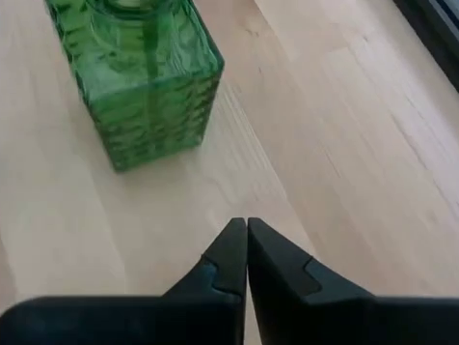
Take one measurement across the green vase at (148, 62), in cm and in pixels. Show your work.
True size: about 4.9 cm
Edges: (79, 88), (212, 39)
Apparent size = sqrt((212 - 79)^2 + (88 - 39)^2) = 142 px
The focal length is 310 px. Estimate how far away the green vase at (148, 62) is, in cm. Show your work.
Depth = focal length * true size / apparent size = 310 * 4.9 / 142 = 10.7 cm
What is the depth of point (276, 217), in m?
0.169
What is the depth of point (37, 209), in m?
0.150
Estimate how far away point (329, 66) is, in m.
0.209
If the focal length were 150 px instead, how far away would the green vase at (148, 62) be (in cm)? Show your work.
Depth = focal length * true size / apparent size = 150 * 4.9 / 142 = 5.2 cm
